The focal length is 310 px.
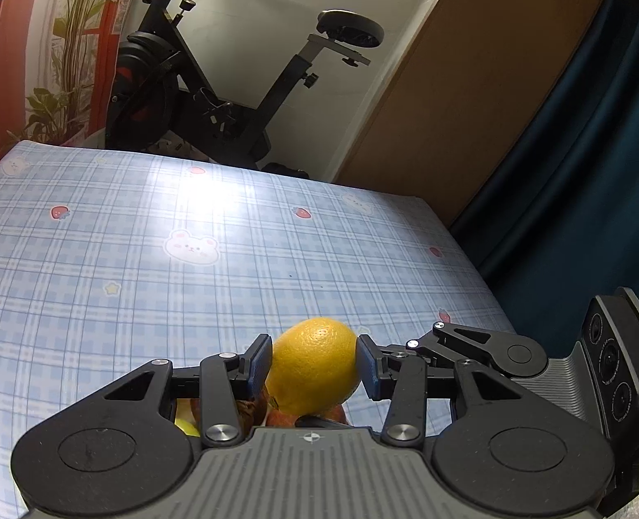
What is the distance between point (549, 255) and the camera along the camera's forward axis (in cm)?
50.5

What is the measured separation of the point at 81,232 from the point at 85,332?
0.415ft

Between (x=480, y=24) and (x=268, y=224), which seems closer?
(x=268, y=224)

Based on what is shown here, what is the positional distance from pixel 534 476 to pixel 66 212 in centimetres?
42.1

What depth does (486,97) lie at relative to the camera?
546mm

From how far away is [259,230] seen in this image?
38.5 cm

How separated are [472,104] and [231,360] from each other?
70.6cm

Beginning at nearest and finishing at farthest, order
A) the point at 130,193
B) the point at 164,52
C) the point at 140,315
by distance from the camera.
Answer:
1. the point at 140,315
2. the point at 130,193
3. the point at 164,52

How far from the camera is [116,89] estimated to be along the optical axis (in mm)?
879

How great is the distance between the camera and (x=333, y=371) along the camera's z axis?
0.14 metres

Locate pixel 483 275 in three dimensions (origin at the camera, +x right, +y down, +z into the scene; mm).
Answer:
(393, 37, 670)

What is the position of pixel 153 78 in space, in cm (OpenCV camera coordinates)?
(-59.1, -65.0, 85.0)

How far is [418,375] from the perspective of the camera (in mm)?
85

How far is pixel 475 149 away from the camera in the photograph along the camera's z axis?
63.0 cm

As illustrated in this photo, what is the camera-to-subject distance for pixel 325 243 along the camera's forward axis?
421 millimetres

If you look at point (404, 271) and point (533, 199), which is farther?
point (533, 199)

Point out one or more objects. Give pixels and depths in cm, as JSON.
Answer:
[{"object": "exercise bike", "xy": [226, 136], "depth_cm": 98.2}, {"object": "blue checked cloth", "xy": [154, 245], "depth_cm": 29.9}, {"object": "yellow lemon", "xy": [315, 365], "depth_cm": 14.0}, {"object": "dark blue curtain", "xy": [566, 175], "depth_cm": 46.7}]

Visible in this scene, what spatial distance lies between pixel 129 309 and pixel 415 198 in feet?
2.01
